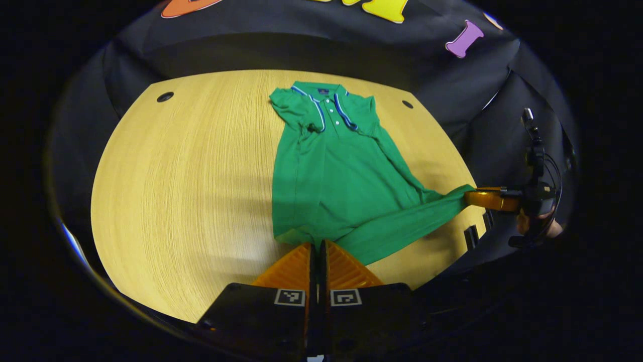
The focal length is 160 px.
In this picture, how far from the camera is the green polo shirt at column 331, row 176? about 9.4 in
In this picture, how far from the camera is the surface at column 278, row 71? about 13.7 in
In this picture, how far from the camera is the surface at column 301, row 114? about 10.5 in
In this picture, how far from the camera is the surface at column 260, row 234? about 7.4 in
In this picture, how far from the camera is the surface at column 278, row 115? about 10.8 in
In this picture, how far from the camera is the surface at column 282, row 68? about 13.7 in
